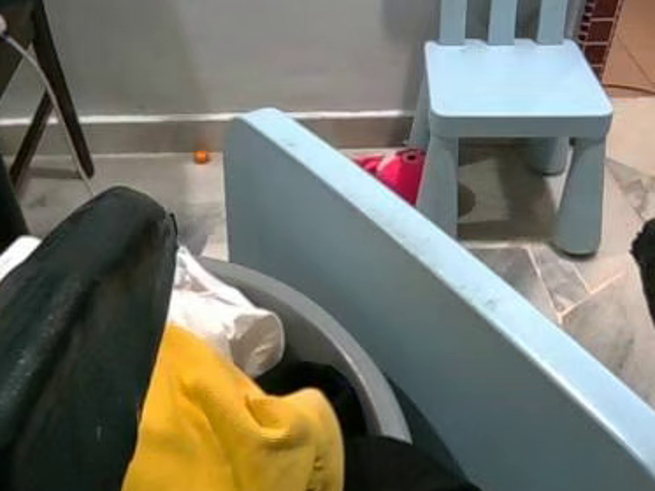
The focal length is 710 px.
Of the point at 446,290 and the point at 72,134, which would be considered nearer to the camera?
the point at 446,290

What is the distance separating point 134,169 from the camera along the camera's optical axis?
1.498m

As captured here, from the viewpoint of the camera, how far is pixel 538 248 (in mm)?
1314

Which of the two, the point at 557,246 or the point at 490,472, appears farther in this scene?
the point at 557,246

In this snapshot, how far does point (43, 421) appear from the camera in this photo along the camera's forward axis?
0.064 meters

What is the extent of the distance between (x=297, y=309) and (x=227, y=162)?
15.2 cm

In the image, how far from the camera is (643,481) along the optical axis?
0.297 m

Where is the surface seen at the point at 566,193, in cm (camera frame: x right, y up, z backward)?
(41.6, 9.1, -123.3)

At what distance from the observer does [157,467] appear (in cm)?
26.0

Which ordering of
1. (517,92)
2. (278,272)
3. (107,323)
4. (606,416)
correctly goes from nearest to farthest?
(107,323), (606,416), (278,272), (517,92)

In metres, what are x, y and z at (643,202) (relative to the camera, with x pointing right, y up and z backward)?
(0.628, 0.086, -1.401)

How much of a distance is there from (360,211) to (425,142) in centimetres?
104.1

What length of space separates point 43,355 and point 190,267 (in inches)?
14.38

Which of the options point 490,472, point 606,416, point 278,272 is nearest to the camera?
point 606,416

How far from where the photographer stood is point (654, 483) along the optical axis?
0.965 ft

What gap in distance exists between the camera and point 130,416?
0.088 m

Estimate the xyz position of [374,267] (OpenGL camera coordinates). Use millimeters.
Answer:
(27, -12, -409)

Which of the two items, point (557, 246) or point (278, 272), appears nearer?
point (278, 272)

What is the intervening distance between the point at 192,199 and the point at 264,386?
1059mm

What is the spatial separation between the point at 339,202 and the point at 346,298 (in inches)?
2.42

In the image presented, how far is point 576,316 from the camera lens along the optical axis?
119.8cm

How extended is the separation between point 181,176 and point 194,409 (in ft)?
4.053

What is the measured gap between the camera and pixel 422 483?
1.002 ft
